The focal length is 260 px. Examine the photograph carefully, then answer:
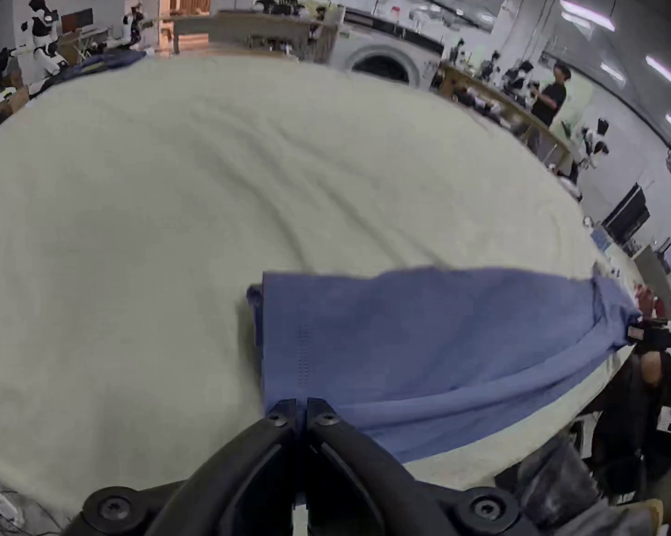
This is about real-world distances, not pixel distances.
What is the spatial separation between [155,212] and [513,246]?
1.371 ft

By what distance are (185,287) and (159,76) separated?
1.940 feet

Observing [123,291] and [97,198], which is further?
[97,198]

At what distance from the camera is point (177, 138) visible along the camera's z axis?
9.68 inches

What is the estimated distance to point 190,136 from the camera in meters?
0.254

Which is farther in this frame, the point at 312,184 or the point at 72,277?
the point at 312,184

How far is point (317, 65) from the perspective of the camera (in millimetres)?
767

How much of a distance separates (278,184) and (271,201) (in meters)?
0.027

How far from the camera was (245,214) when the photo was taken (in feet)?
0.662

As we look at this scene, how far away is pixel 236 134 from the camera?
0.906 ft

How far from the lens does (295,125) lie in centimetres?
32.9

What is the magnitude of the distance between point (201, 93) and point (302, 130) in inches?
8.33

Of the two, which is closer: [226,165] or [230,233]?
[230,233]

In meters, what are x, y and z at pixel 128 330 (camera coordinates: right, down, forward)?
(-0.124, 0.037, 0.121)

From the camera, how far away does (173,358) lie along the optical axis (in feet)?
0.402

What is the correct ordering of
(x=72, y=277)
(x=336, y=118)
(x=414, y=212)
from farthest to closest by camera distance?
(x=336, y=118)
(x=414, y=212)
(x=72, y=277)

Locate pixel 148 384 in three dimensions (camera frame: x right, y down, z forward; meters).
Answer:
(-0.101, 0.064, 0.109)

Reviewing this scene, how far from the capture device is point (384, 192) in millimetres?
281

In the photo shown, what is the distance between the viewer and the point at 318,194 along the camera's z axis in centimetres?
24.3

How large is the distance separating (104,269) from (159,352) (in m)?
0.081

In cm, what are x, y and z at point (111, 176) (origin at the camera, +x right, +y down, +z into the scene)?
(-21.9, -9.9, 18.7)

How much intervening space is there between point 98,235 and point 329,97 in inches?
18.63

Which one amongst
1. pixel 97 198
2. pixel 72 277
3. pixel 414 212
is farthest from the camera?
pixel 414 212
